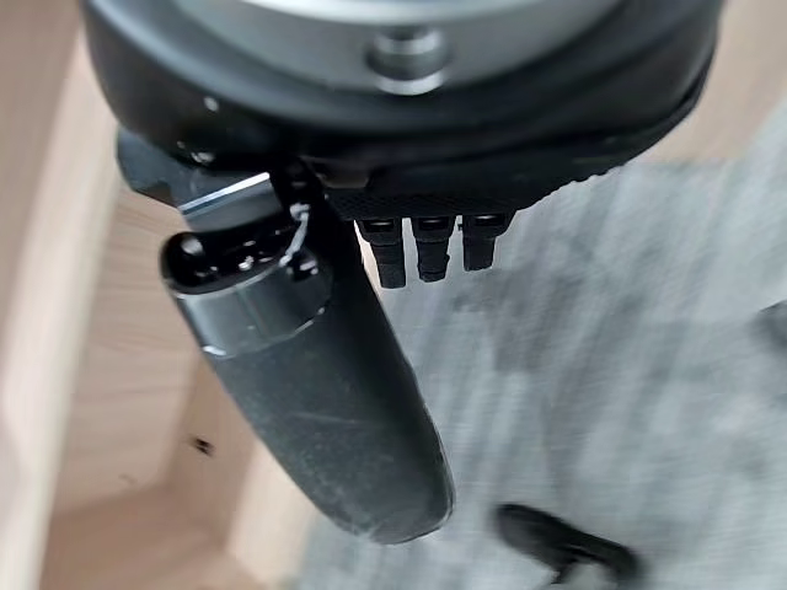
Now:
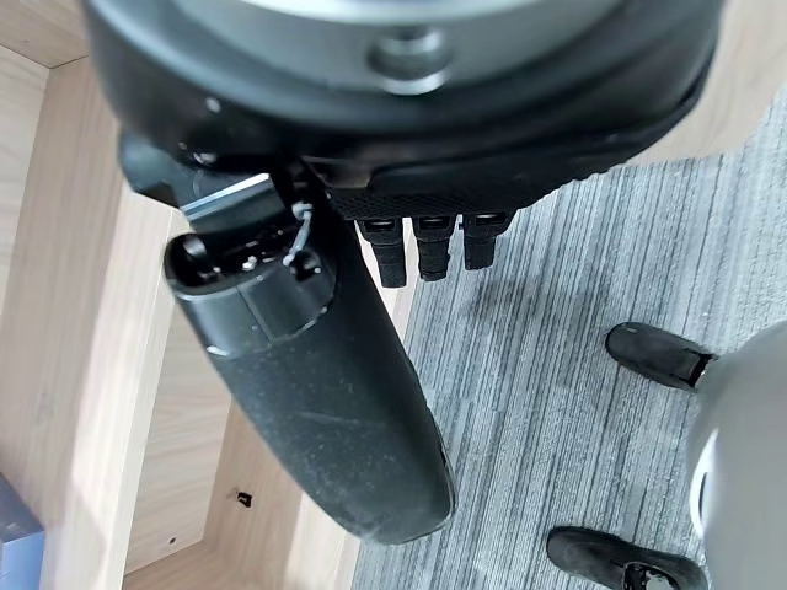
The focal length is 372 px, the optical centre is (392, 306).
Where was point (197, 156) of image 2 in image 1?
on the gripper
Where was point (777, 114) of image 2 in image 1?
[785, 121]
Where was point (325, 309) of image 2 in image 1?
on the gripper
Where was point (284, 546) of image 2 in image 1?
[234, 495]
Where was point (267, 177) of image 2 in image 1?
on the gripper
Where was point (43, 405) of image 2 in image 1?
out of view
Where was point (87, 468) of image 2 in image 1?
[16, 404]
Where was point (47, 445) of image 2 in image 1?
out of view
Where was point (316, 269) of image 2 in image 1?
on the gripper
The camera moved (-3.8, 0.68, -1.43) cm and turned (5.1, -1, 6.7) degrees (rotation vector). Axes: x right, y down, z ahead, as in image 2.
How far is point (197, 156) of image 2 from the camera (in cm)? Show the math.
In image 1: it moves with the camera, so can't triangulate
Estimated depth ≈ 5.9 cm
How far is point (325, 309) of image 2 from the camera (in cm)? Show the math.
In image 1: it moves with the camera, so can't triangulate
Estimated depth ≈ 7.1 cm
